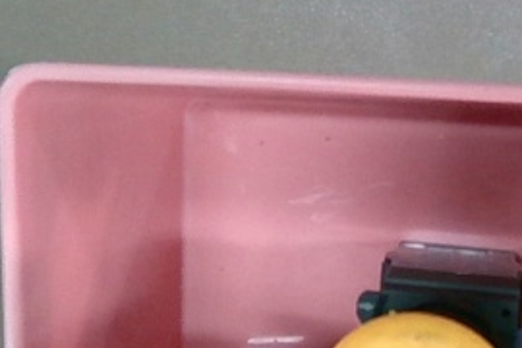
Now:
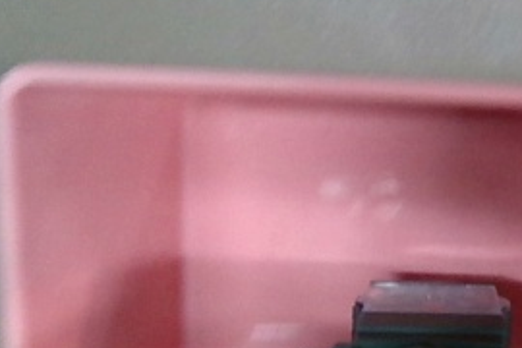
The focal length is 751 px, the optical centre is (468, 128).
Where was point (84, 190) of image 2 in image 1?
[88, 188]
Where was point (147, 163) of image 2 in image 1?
[150, 164]
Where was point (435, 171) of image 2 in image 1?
[438, 174]
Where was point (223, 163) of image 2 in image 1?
[225, 166]
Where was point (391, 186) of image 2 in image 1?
[394, 187]
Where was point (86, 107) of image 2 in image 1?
[91, 104]
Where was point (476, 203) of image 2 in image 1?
[478, 207]
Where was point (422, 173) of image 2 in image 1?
[424, 176]
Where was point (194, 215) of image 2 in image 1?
[195, 219]
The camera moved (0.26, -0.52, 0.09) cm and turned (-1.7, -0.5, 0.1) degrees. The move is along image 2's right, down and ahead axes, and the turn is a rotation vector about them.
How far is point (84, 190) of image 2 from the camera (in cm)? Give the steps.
Same point in image 1: (88, 188)
Lens distortion: small
Without the rotation = (88, 188) rotated by (1.7, 0.5, -0.1) degrees = (97, 166)
Parallax in y = 166 - 190 = -24 px
Pixels from centre = 166 - 128 = 38 px
Depth = (focal length * move down - pixels from centre * move ahead) / parallax = (751 * (-0.52) - 38 * 0.09) / (-24) = (-390.52 - 3.42) / (-24) = -393.94 / (-24) = 16.4 cm
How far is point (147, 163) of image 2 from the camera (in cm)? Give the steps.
Same point in image 1: (150, 164)
Lens distortion: small
Without the rotation = (150, 164) rotated by (1.7, 0.5, -0.1) degrees = (158, 142)
Parallax in y = 142 - 163 = -21 px
Pixels from centre = 142 - 128 = 14 px
Depth = (focal length * move down - pixels from centre * move ahead) / parallax = (751 * (-0.52) - 14 * 0.09) / (-21) = (-390.52 - 1.26) / (-21) = -391.78 / (-21) = 18.7 cm
